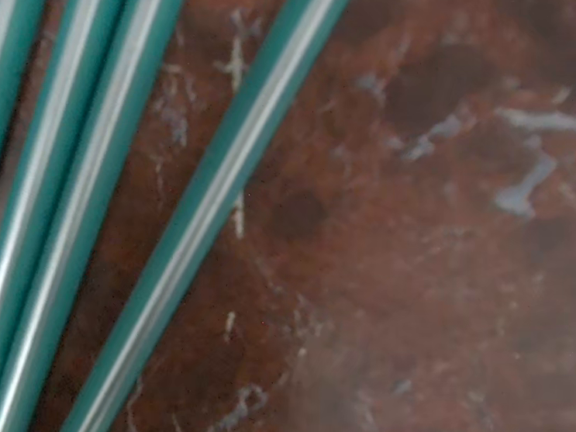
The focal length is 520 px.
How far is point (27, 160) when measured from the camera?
6.9cm

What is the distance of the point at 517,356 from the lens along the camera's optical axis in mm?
102

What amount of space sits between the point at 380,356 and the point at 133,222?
0.154 feet

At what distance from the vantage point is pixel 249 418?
95 millimetres

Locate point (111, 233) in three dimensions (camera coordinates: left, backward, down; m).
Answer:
(0.028, -0.080, 0.003)

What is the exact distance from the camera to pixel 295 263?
0.089 m

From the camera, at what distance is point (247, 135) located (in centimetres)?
7.7

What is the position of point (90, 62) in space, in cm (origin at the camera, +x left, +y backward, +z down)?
(2.7, -6.8, -2.0)

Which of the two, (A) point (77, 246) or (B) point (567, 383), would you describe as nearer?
(A) point (77, 246)

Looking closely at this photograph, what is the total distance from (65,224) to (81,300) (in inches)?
0.61

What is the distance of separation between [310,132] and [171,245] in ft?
0.085

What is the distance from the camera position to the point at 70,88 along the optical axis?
68 mm

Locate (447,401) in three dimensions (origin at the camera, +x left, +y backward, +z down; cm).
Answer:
(-2.6, -10.2, 3.0)

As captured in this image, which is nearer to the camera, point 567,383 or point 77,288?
point 77,288

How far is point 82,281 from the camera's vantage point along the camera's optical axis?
0.264 ft

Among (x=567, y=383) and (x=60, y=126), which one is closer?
(x=60, y=126)

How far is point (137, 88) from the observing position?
0.071 meters

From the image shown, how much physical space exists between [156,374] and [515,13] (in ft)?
0.238

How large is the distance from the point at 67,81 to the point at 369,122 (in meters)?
0.045

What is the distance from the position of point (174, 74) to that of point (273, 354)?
0.152 ft

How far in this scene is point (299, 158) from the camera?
85 mm
